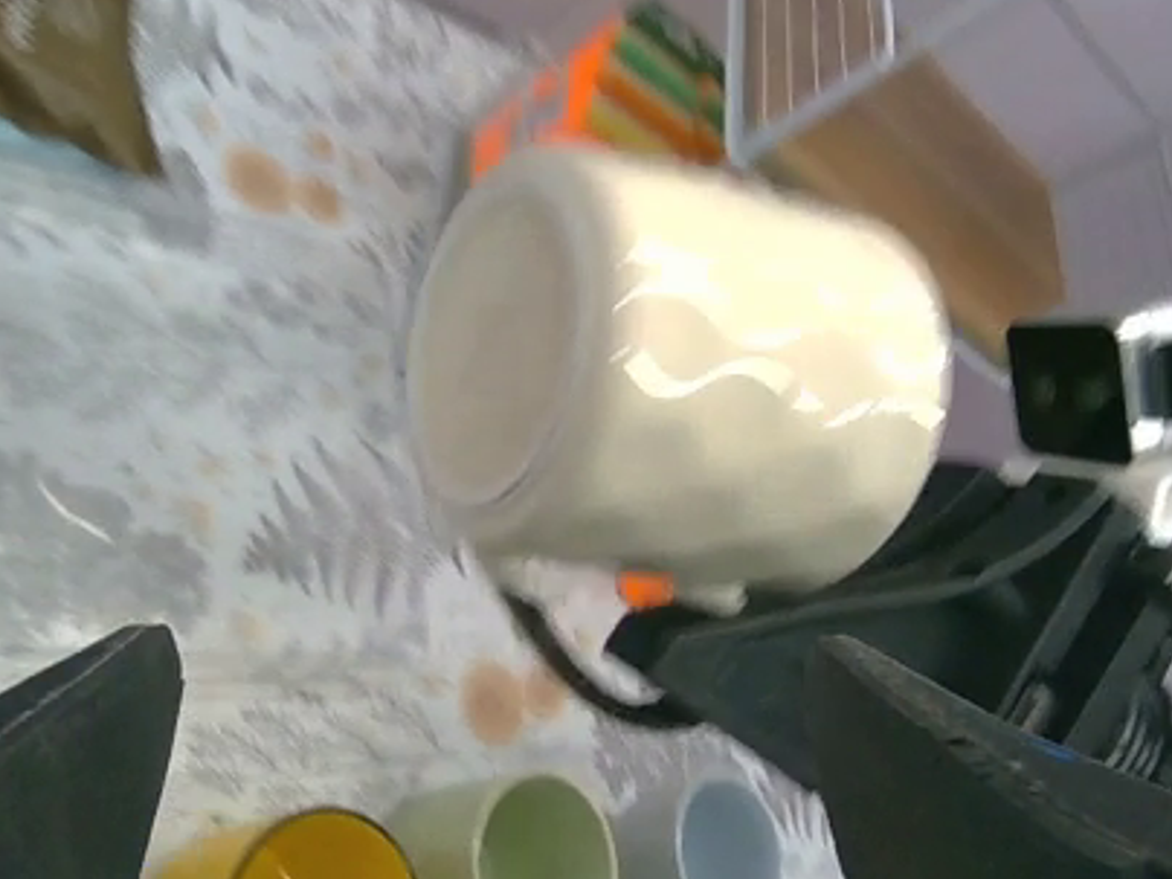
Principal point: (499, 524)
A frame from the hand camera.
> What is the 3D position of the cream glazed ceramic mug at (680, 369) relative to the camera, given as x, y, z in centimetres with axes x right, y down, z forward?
(3.2, -2.7, 20.0)
